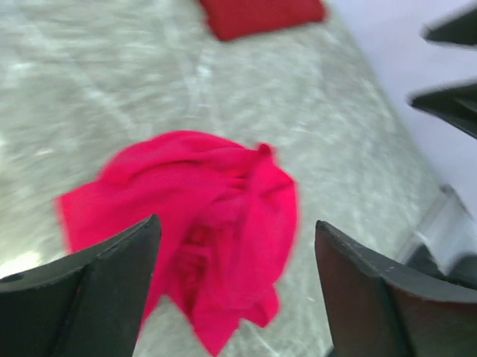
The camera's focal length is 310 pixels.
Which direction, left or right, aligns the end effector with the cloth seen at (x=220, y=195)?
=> left
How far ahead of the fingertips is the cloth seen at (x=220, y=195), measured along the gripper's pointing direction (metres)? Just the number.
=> 0.119
